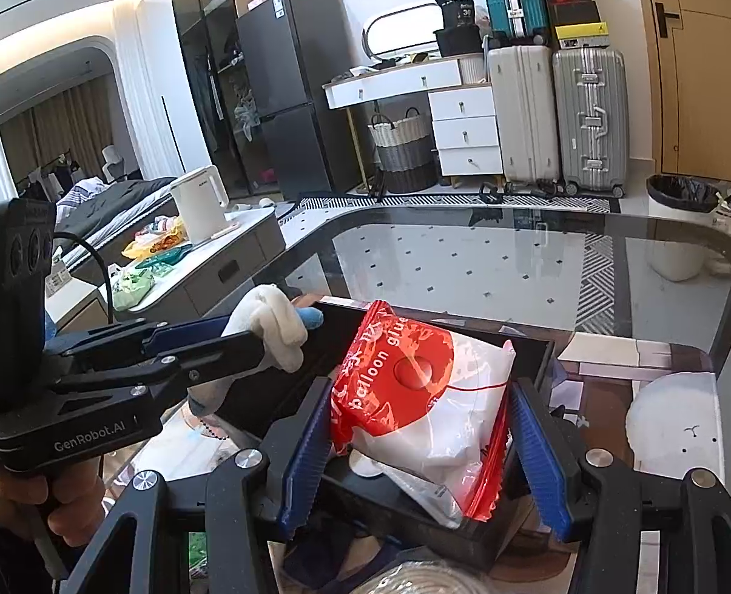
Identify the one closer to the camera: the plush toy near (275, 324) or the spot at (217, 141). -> The plush toy near (275, 324)
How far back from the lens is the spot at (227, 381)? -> 0.198 m
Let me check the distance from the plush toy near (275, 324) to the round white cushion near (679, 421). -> 0.264 m
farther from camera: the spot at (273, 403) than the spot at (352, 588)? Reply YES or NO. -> YES
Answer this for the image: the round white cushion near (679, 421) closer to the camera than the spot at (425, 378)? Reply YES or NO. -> NO
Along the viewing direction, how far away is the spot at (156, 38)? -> 2.395 m
